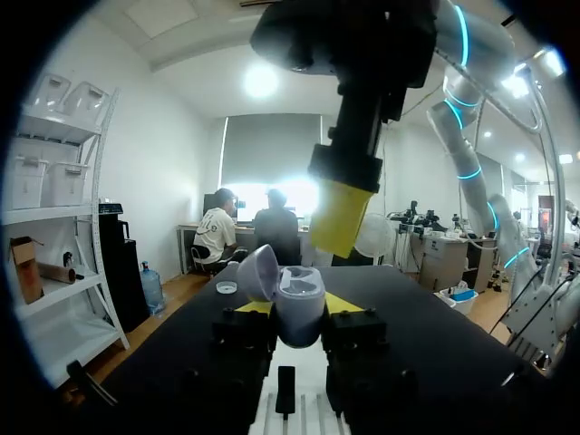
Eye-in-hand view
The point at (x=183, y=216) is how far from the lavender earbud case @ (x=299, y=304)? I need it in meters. Approximately 2.728 meters
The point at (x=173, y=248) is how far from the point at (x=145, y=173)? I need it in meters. Approximately 1.032 meters
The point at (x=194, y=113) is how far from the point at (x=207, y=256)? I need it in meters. Approximately 2.176 meters
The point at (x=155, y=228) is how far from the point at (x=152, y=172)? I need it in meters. Approximately 0.637 meters
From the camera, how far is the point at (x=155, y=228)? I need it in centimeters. Approximately 172.0 centimeters
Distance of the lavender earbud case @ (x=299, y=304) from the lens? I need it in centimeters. Approximately 9.1 centimeters
